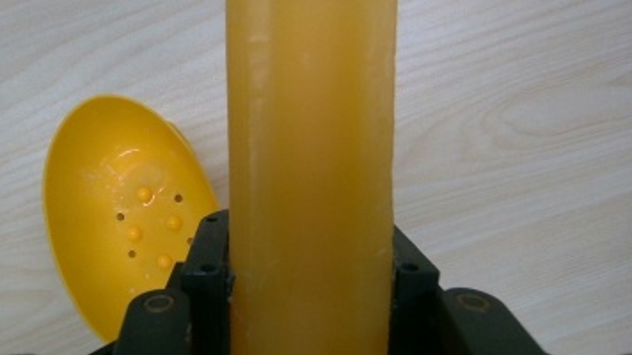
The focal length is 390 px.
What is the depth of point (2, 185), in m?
0.213
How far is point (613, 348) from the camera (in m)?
0.256
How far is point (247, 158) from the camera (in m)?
0.071
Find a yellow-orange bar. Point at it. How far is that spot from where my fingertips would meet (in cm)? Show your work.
Where the fingertips would meet: at (294, 238), depth: about 11.4 cm
Yellow-orange bar: at (309, 47), depth: about 6.4 cm
Forward = object depth - fingertip depth = 6.4 - 11.4 = -5.0 cm
Right of the fingertips: about -0.1 cm
Down from the fingertips: about -3.5 cm
Distance = sqrt(forward^2 + right^2 + down^2) = sqrt((-5.0)^2 + (-0.1)^2 + (-3.5)^2) = 6.1 cm
